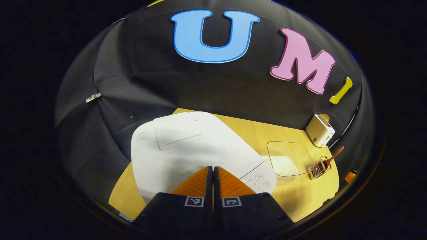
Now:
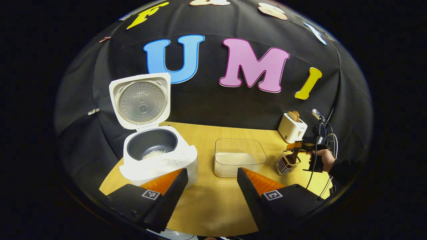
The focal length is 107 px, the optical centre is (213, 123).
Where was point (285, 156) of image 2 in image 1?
[322, 162]
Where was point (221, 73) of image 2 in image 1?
[274, 61]
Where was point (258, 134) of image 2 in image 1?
[290, 134]
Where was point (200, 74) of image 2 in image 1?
[247, 58]
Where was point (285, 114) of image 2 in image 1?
[316, 115]
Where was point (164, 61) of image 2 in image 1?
[201, 34]
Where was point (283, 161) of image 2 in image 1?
[319, 166]
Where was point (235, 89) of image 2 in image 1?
[283, 82]
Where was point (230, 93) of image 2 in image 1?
[276, 86]
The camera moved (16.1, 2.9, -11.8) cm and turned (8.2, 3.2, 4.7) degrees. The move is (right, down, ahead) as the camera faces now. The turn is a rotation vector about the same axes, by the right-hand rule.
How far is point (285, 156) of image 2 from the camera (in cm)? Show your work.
Same point in image 1: (322, 162)
Lens distortion: too large to triangulate
Depth by eye: about 36.4 cm
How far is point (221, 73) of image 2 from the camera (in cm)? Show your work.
Same point in image 1: (274, 61)
Lens distortion: too large to triangulate
Depth by eye: about 46.7 cm
